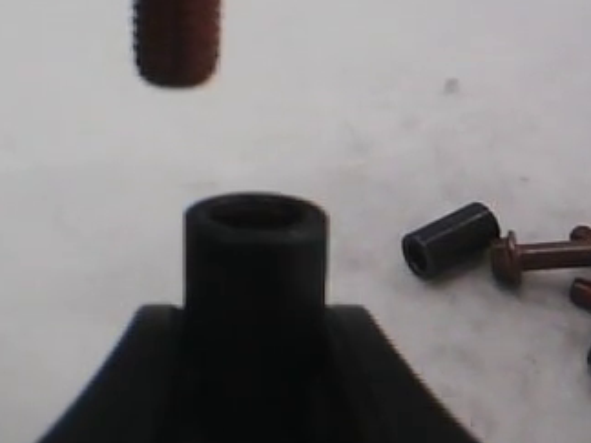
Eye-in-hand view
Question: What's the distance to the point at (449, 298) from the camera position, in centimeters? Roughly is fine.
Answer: It's roughly 33cm from the lens.

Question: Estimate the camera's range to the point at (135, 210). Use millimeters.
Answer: Somewhere near 362mm.

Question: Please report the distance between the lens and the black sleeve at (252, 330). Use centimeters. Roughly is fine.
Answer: 11cm, roughly.

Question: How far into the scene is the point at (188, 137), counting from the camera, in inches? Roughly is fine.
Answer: Around 16in.

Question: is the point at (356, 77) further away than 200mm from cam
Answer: yes

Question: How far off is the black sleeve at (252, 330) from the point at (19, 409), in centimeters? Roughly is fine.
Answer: I'd say 21cm.

